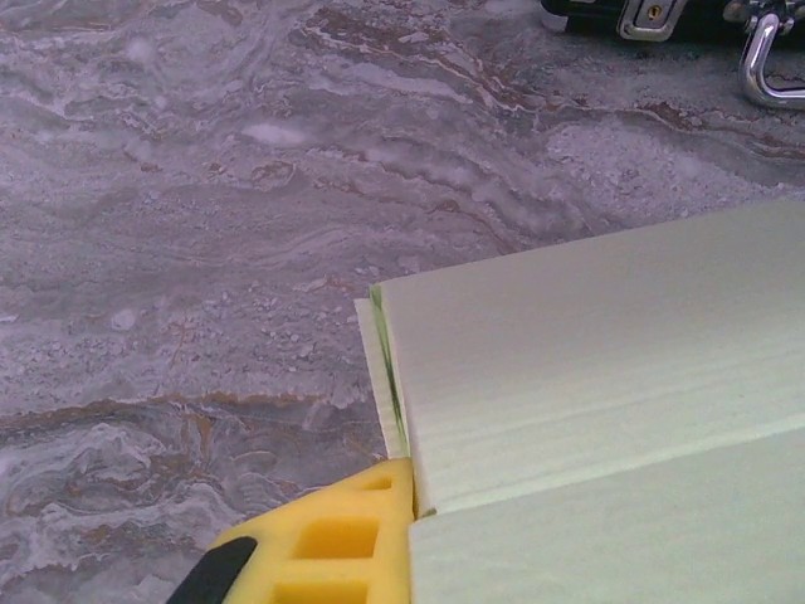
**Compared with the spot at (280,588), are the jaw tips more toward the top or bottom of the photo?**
The jaw tips are nearer the top of the photo than the spot at (280,588).

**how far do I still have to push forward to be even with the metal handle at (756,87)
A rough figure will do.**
18 cm ahead.

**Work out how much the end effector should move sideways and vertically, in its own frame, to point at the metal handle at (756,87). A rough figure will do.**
Shift 16 cm right and 6 cm up.

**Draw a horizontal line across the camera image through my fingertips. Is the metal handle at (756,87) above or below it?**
The metal handle at (756,87) appears above the fingertips in the camera image.

